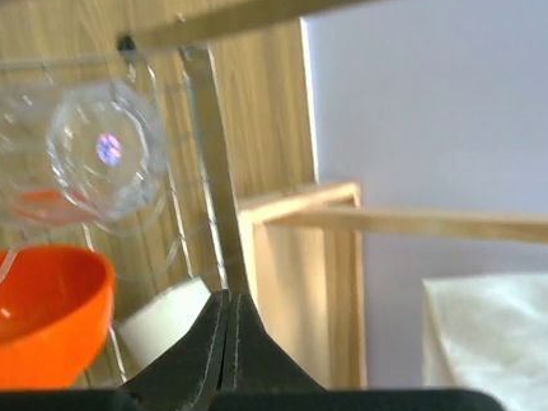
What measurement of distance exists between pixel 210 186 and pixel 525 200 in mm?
338

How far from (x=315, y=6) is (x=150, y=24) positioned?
16.0 centimetres

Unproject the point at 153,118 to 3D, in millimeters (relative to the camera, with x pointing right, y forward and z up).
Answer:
(-62, 255, 44)

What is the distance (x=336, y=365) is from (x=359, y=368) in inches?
1.30

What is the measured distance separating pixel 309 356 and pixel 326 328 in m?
0.049

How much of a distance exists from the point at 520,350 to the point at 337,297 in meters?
0.260

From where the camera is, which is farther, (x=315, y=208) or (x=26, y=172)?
(x=315, y=208)

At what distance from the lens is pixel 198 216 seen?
1.564 feet

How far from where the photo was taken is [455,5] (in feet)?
1.749

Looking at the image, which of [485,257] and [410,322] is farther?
[410,322]

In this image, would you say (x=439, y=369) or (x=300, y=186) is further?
(x=300, y=186)

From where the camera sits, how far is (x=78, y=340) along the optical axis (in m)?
0.224

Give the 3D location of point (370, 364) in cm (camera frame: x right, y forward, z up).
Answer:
(13.2, 67.6, -21.7)

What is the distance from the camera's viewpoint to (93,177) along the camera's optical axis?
0.233m

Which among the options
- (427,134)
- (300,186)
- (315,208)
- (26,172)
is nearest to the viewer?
(26,172)

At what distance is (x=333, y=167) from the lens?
2.122 ft

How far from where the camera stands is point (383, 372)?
26.25 inches

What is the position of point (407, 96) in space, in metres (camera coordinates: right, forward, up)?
(0.150, 0.579, 0.123)

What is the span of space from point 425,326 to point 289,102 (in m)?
0.293

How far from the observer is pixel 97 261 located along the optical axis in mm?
269

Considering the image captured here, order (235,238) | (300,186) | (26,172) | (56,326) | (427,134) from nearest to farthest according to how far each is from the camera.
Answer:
(56,326), (26,172), (235,238), (427,134), (300,186)

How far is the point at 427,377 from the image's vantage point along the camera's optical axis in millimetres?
448

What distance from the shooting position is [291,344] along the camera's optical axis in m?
0.607
